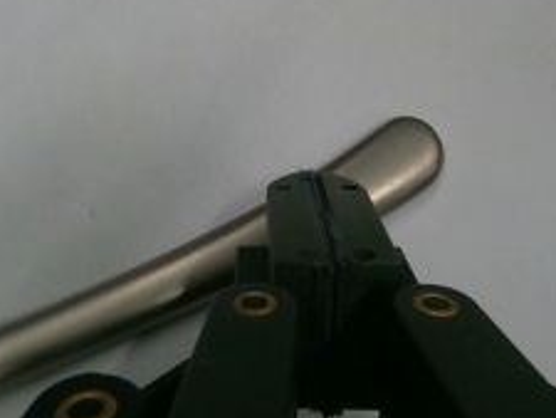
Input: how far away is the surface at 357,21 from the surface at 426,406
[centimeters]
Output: Close to 11.1 centimeters.
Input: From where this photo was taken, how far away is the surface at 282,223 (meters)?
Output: 0.087 meters or so.
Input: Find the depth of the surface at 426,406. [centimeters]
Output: I'd estimate 6.2 centimeters.
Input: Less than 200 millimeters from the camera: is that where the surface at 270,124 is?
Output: yes
